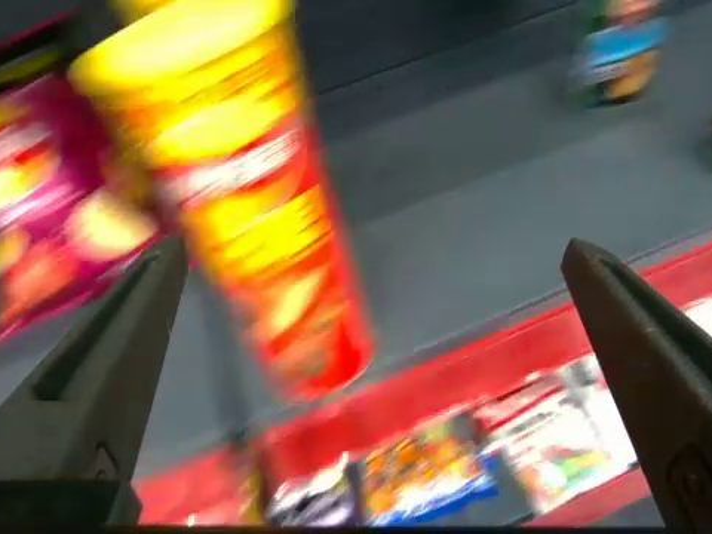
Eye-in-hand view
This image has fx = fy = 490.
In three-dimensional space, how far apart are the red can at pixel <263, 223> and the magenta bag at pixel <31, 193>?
253 mm
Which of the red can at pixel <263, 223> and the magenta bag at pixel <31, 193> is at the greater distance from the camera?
the magenta bag
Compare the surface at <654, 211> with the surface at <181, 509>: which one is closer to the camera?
the surface at <181, 509>
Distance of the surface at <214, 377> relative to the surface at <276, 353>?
80 mm
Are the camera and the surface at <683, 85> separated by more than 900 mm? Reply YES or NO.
NO
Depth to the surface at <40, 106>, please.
361 mm
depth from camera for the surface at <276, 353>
250 mm
